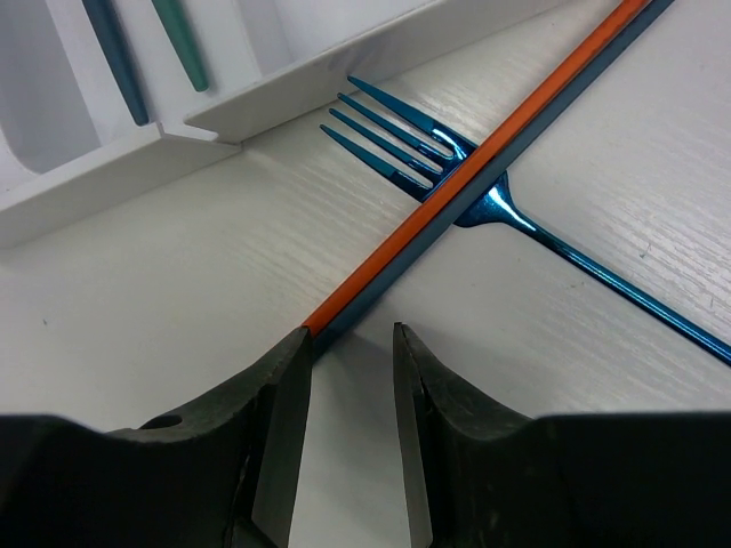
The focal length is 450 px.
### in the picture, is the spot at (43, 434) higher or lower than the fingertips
lower

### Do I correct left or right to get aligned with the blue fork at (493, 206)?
right

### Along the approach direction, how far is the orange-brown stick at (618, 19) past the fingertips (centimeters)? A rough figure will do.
5 centimeters

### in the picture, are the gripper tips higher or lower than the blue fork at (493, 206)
lower

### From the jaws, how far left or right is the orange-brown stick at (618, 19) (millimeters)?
73 millimeters right

